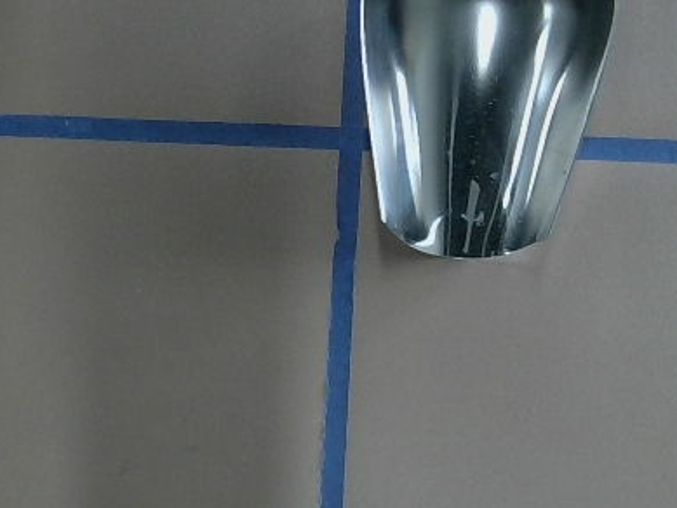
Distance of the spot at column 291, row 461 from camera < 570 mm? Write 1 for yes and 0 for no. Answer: 1
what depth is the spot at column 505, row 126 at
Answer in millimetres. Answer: 318
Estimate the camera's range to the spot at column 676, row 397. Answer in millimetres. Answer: 343
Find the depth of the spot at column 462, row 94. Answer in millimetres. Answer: 318
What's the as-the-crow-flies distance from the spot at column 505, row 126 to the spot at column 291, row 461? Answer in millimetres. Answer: 169
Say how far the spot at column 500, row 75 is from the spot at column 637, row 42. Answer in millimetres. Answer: 75
